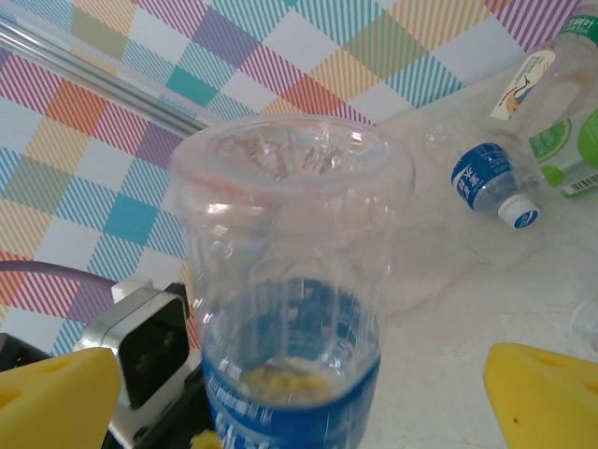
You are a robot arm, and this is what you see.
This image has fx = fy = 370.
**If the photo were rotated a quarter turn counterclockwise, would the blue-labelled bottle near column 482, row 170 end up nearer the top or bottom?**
top

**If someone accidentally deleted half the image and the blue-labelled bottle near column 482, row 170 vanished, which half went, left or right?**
right

